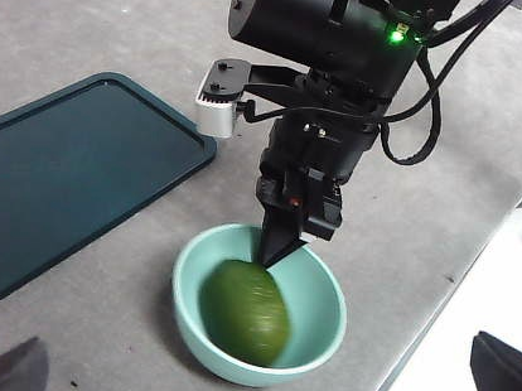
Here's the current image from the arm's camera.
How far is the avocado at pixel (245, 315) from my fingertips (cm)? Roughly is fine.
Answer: My estimate: 26 cm.
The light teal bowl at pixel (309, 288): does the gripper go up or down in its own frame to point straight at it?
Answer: You'd move down.
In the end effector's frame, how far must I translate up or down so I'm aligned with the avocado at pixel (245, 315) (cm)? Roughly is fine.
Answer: Move the gripper 13 cm down.
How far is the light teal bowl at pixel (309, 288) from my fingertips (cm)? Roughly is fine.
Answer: My estimate: 30 cm.
